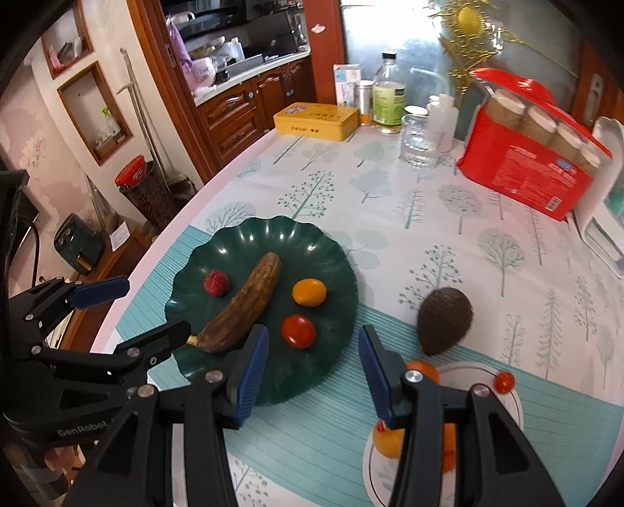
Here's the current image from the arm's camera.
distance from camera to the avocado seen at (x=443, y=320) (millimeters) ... 198
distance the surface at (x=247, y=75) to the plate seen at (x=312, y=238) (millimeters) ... 1427
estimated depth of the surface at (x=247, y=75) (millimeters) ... 1064
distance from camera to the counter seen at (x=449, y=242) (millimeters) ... 300
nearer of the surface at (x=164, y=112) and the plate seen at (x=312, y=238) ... plate seen at (x=312, y=238)
